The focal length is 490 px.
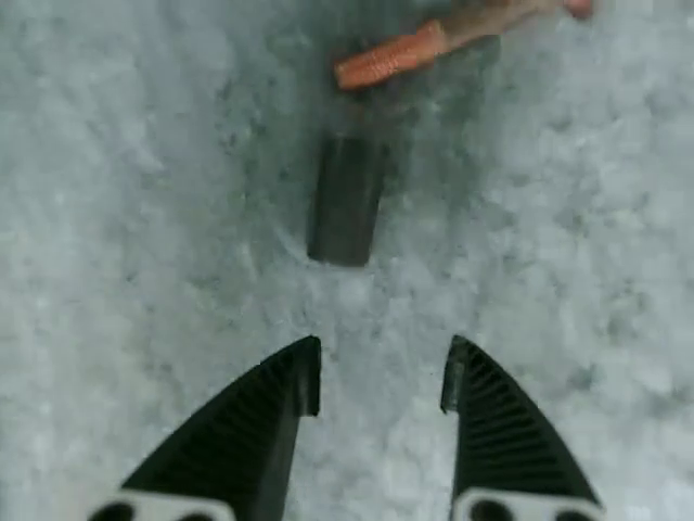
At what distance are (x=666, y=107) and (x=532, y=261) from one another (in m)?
0.057

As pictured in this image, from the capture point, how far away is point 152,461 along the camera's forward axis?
81 mm

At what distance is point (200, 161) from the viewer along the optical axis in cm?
13.8

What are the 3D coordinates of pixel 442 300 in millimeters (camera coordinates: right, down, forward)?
(25, 12, 148)

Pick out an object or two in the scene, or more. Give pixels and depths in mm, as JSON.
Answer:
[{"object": "copper bolt", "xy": [424, 45], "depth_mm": 128}, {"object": "grey table", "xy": [130, 216], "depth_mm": 141}, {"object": "black sleeve", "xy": [347, 199], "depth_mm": 131}]

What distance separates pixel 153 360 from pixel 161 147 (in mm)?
63

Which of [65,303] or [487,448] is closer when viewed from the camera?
[487,448]

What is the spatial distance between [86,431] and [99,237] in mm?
62

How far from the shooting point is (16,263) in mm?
142

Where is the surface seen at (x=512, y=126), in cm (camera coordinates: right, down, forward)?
(4.4, -3.9, 14.1)

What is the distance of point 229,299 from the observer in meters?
0.146

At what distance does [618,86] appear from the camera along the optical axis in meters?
0.140

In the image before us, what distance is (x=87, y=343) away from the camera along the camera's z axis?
14.7 centimetres

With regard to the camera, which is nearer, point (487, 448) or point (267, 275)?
point (487, 448)

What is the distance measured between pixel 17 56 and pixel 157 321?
0.267 feet

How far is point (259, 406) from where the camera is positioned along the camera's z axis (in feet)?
0.326

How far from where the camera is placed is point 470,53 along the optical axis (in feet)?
0.447
